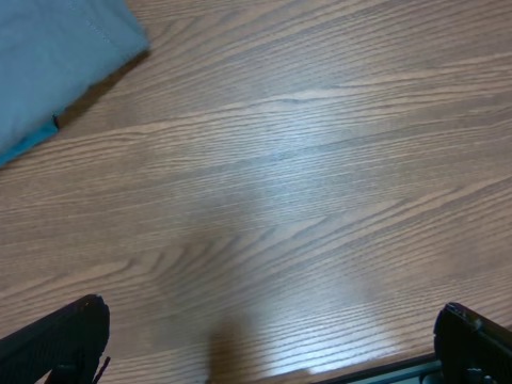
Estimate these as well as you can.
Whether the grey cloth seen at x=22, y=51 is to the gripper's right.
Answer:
no
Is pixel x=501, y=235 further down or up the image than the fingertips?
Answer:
up
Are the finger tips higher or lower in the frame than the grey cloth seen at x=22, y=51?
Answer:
lower
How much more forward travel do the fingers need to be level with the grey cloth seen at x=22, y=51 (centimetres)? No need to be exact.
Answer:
31
